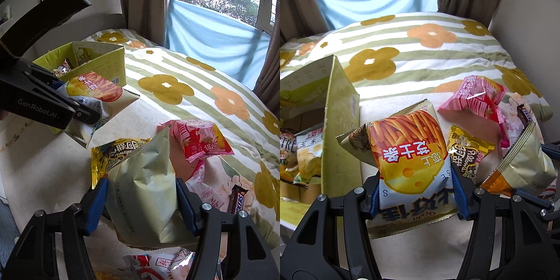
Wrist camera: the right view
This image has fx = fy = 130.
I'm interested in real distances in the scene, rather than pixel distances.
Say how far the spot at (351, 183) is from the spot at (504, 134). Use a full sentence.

The estimated distance from the spot at (504, 134) to the spot at (351, 183) is 26.0 cm.

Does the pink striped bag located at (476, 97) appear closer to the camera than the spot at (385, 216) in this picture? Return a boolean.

False

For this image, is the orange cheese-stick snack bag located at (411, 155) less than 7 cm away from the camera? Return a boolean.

False

